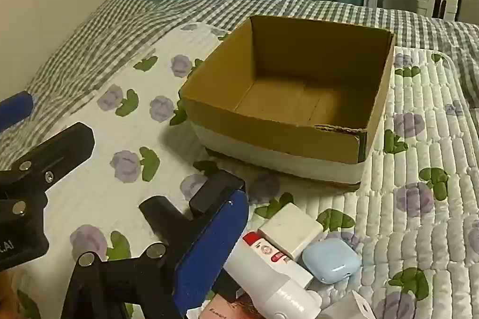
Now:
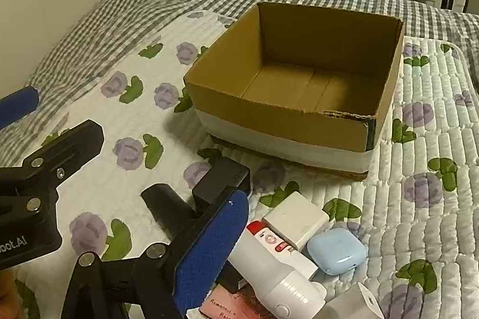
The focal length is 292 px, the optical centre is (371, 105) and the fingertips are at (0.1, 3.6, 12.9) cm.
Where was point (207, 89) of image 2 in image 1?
[201, 103]
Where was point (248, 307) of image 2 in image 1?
[246, 316]
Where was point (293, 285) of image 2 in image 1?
[290, 294]
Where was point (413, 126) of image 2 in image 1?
[405, 137]
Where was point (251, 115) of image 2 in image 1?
[245, 128]
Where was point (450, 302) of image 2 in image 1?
[441, 308]
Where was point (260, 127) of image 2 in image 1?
[254, 141]
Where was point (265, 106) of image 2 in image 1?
[259, 120]
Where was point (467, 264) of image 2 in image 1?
[458, 271]
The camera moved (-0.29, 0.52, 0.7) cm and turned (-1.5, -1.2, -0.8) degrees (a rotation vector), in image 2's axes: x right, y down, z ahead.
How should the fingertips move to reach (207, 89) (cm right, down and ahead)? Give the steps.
In image 1: (201, 103)
Lens distortion: too large to triangulate
Estimated depth ≈ 26.3 cm
Right of the camera ≈ -16.7 cm
Down from the camera ≈ -1.7 cm
From the fingertips = (right, down, depth) - fingertips = (-16.7, -1.7, 26.3) - (0.1, 3.6, 12.9) = (-16.8, -5.3, 13.4) cm
Between the fingers? no
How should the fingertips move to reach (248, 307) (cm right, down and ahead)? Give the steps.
In image 1: (246, 316)
Lens distortion: too large to triangulate
Estimated depth ≈ 18.2 cm
Right of the camera ≈ -10.1 cm
Down from the camera ≈ 16.7 cm
From the fingertips = (right, down, depth) - fingertips = (-10.1, 16.7, 18.2) - (0.1, 3.6, 12.9) = (-10.2, 13.1, 5.3) cm
Between the fingers? no
